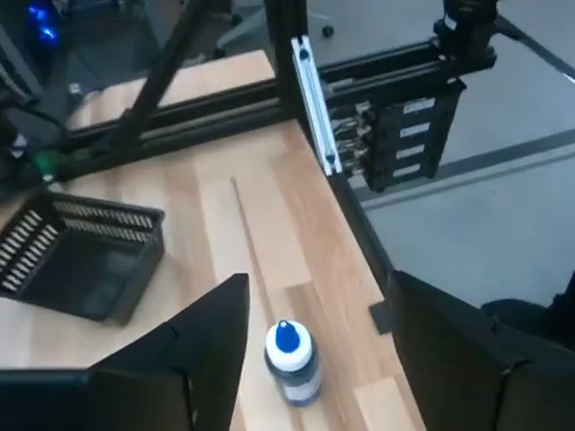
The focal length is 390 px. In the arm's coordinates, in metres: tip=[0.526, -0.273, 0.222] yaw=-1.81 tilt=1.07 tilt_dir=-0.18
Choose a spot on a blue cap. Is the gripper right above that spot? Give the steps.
Blue cap: at (286, 337)
Spot straight below the gripper: below the image
Gap right in the image ≈ -0.025 m
Gap up in the image ≈ 0.040 m
Image right, in the arm's axes = (cos(yaw), sin(yaw)) = (cos(-1.81), sin(-1.81)) = (-0.237, -0.972)
Image up, in the arm's axes = (-sin(yaw), cos(yaw)) = (0.972, -0.237)
Move = gap right × image right + gap up × image up = -0.025 × (-0.237, -0.972) + 0.040 × (0.972, -0.237) = (0.045, 0.015) m
Target = tip + move = (0.526, -0.273) + (0.045, 0.015) = (0.571, -0.258) m
Distance to move = √(0.045² + 0.015²) = 0.047 m
Lined up (within 0.02 m)? 0.047 ≥ 0.02, so no
